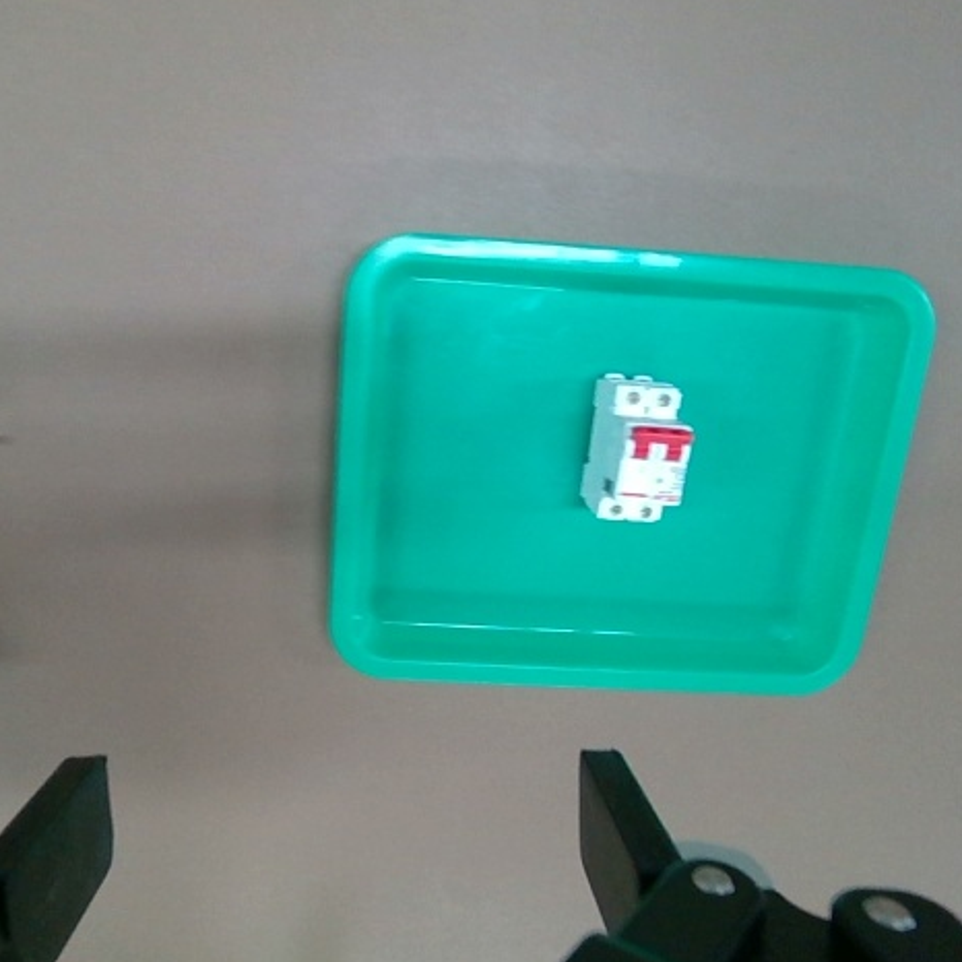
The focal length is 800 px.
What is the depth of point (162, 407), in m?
0.470
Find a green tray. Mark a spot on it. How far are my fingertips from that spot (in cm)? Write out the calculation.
Where the fingertips would meet: at (344, 766), depth: about 16.4 cm
Green tray: at (395, 638), depth: about 49.9 cm
Ahead = object depth - fingertip depth = 49.9 - 16.4 = 33.5 cm
Right of the fingertips: about 1.0 cm
Down from the fingertips: about 4.2 cm
Total distance = sqrt(ahead^2 + right^2 + down^2) = sqrt(33.5^2 + 1.0^2 + 4.2^2) = 33.8 cm
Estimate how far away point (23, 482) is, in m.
0.479
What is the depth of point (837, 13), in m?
0.426
